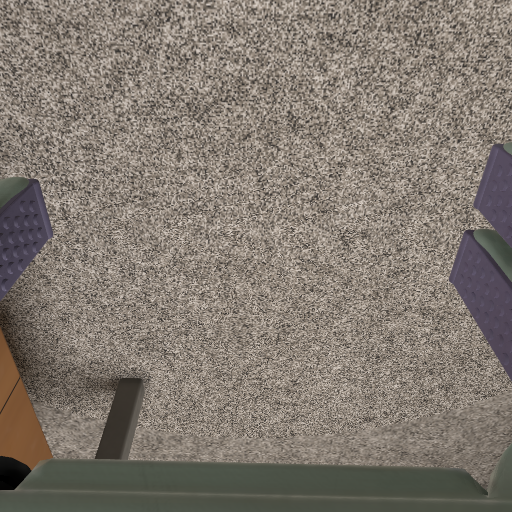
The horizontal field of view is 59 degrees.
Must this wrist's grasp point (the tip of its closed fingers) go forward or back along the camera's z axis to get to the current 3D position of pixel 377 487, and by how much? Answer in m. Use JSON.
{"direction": "back", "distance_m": 0.087}

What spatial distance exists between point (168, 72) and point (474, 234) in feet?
3.254

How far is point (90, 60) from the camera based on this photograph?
986mm

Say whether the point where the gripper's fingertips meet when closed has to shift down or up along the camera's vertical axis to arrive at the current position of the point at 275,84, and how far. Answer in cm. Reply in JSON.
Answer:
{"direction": "up", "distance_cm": 37.2}

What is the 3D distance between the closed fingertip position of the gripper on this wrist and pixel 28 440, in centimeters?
77.7

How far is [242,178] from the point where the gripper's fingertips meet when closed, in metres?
1.030

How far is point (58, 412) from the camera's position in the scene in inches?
65.80

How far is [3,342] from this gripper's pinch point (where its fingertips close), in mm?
657

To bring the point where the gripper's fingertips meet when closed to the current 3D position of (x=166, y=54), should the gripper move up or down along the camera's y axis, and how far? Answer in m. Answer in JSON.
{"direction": "up", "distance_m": 0.424}

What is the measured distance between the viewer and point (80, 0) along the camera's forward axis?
0.922 meters

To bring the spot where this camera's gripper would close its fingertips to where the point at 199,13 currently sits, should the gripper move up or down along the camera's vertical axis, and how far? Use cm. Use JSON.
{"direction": "up", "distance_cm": 48.9}

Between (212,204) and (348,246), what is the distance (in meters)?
0.394

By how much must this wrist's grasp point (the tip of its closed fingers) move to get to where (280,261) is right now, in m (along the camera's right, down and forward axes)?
(0.069, 0.028, 1.157)

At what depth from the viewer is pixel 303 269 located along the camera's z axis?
4.272 feet

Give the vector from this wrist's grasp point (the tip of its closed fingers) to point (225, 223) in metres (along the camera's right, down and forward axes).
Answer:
(-0.083, -0.075, 1.087)

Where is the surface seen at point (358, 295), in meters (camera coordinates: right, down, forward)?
(0.308, 0.119, 1.356)

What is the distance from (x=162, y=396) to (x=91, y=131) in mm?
970

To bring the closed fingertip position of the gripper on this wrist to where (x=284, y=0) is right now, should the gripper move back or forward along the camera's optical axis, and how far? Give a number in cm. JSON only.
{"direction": "forward", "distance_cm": 79.1}

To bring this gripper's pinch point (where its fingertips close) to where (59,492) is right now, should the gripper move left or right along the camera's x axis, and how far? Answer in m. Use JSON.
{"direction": "left", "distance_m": 0.017}

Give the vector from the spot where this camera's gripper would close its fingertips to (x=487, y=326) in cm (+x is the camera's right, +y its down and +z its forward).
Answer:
(6.1, 3.1, -1.1)
